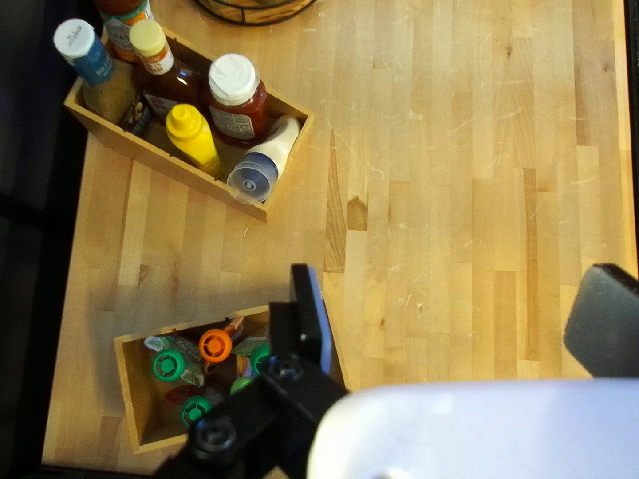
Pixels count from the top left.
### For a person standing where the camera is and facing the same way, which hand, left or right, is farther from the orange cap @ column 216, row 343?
Right.

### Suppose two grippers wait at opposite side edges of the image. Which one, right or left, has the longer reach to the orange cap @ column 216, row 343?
Right.

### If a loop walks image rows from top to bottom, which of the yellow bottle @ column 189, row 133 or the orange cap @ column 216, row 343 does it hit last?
The orange cap.

